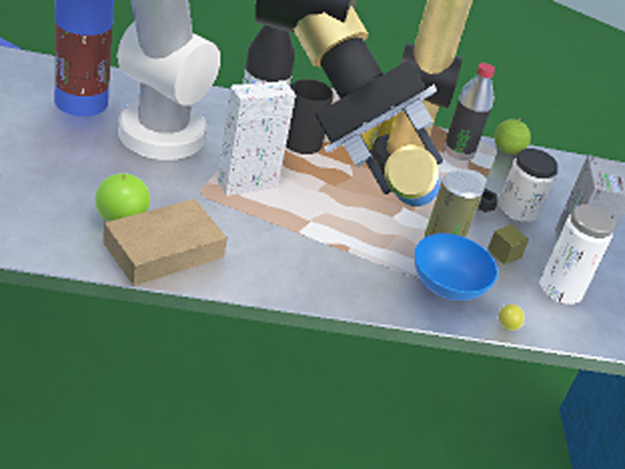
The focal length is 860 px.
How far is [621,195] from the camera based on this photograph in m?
1.295

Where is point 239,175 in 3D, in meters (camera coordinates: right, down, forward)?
(-0.114, -0.094, 1.362)

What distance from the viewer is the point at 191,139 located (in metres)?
1.422

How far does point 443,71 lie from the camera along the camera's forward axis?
4.472 ft

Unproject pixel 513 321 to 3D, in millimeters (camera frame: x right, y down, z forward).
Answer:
(290, 125, 1232)

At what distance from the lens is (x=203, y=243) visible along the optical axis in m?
1.228

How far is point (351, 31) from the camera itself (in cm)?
88.8

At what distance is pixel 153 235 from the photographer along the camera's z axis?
122.3cm

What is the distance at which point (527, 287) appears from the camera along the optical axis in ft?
4.388

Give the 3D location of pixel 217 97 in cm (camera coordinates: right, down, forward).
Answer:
(-17.6, -25.5, 159.8)

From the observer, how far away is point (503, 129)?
5.229ft

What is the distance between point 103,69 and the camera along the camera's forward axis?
1439 mm
